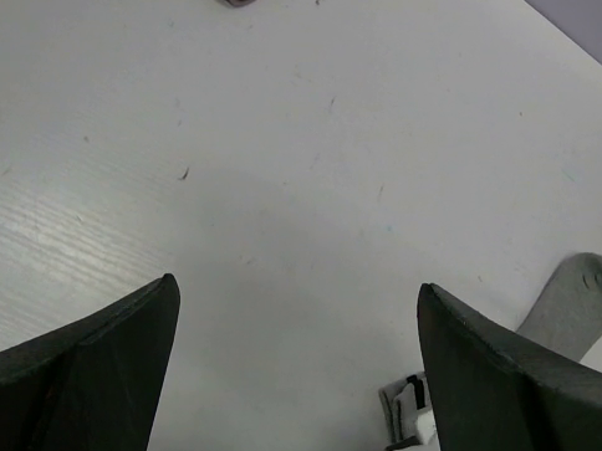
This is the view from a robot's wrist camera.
depth from camera for the spot at pixel (253, 61)
(in centimetres) Tell me briefly.
40.0 cm or so.

How far does the spot at pixel (1, 421) lie from the point of view of this shot, in centimetres? Tell me briefly.
About 6.8 cm from the camera.

If I'm looking through this camera, how far away is the spot at pixel (423, 25), in centimetres? Tell me briefly.
Around 48.2 cm.

Between the spot at pixel (77, 291) and the spot at pixel (57, 401), which is further from where the shot was taken? Tell me briefly.
Looks like the spot at pixel (77, 291).

Could you estimate how far the spot at pixel (55, 168) is from the camera, in centimetres? Answer in a sentence.
The spot at pixel (55, 168) sits about 32.7 cm away.

depth from camera for the spot at pixel (0, 332)
(in centimetres) Tell me briefly.
Roughly 29.6 cm from the viewpoint.

